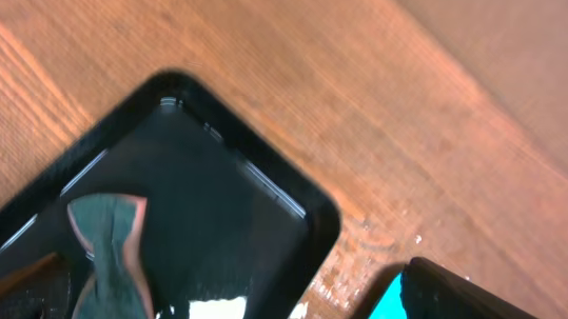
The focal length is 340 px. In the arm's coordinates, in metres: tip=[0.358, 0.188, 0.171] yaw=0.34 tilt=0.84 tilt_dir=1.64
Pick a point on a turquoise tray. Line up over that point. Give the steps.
Turquoise tray: at (378, 314)
Spot straight below the gripper: (167, 271)
Error right in the picture ≈ 0.177 m
Error up in the picture ≈ -0.032 m
Picture right, in the arm's axes = (cos(yaw), sin(yaw)) = (cos(0.34), sin(0.34)) = (0.943, 0.333)
Picture up, in the arm's axes = (-sin(yaw), cos(yaw)) = (-0.333, 0.943)
Move = error right × picture right + error up × picture up = 0.177 × (0.943, 0.333) + (-0.032) × (-0.333, 0.943) = (0.178, 0.029) m
Goal = tip + move = (0.358, 0.188) + (0.178, 0.029) = (0.536, 0.217) m
Length of the move = √(0.178² + 0.029²) = 0.180 m
Lined up already (within 0.02 m)? 0.180 ≥ 0.02, so no
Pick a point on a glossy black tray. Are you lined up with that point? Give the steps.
Glossy black tray: at (227, 223)
Spot straight below the gripper: (167, 271)
Error right in the picture ≈ 0.044 m
Error up in the picture ≈ 0.037 m
Picture right, in the arm's axes = (cos(yaw), sin(yaw)) = (cos(0.34), sin(0.34)) = (0.943, 0.333)
Picture up, in the arm's axes = (-sin(yaw), cos(yaw)) = (-0.333, 0.943)
Move = error right × picture right + error up × picture up = 0.044 × (0.943, 0.333) + 0.037 × (-0.333, 0.943) = (0.029, 0.050) m
Goal = tip + move = (0.358, 0.188) + (0.029, 0.050) = (0.387, 0.238) m
Length of the move = √(0.029² + 0.050²) = 0.058 m
Lined up (within 0.02 m)? 0.058 ≥ 0.02, so no
